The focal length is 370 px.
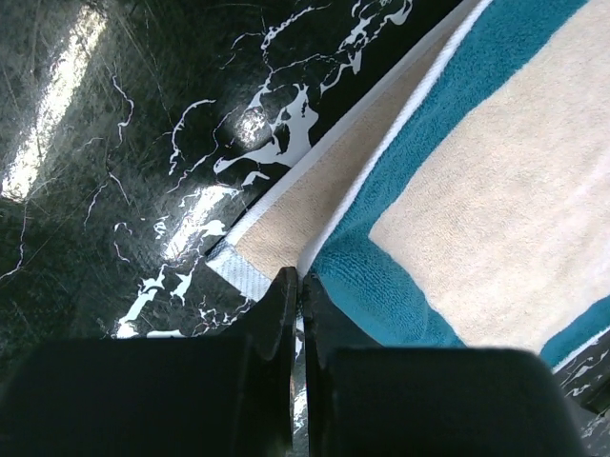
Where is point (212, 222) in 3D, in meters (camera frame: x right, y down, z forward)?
(-0.049, -0.005, 0.192)

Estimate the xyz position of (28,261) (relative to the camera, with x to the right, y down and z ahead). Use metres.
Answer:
(-0.131, 0.014, 0.173)

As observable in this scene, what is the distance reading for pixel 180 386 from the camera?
0.03 metres

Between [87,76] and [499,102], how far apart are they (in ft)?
0.66

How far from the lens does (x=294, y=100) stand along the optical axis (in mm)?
174

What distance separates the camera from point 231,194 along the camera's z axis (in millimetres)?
188

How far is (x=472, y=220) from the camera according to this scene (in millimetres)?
232

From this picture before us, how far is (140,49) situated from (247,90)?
1.77 inches

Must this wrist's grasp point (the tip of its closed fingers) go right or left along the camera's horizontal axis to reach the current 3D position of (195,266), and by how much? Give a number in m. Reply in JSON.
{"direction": "left", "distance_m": 0.058}

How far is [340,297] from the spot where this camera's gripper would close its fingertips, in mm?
41

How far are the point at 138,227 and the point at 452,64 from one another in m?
0.17

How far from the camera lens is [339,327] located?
8.6 centimetres

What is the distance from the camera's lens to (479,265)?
254 millimetres

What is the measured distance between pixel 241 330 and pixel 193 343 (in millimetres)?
51

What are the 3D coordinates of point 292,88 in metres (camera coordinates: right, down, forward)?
(-0.007, -0.067, 0.171)

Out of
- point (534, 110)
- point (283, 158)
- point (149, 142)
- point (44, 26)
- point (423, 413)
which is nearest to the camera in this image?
point (423, 413)

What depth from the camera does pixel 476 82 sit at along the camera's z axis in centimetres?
18.8

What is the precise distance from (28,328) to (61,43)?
142 millimetres

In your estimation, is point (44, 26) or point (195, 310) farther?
point (195, 310)

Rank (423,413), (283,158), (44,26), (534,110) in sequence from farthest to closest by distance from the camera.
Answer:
(534,110) > (283,158) > (44,26) > (423,413)

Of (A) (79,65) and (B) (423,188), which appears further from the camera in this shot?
(B) (423,188)

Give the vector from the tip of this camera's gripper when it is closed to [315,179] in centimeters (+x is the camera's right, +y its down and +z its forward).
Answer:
(0.6, -4.7, 4.6)

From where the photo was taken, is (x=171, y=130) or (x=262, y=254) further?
(x=262, y=254)

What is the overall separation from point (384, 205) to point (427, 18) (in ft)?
0.30

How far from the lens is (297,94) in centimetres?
17.4

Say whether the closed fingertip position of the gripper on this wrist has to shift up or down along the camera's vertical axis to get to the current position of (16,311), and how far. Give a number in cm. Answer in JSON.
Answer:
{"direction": "down", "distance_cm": 2.1}

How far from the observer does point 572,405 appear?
45.1 cm
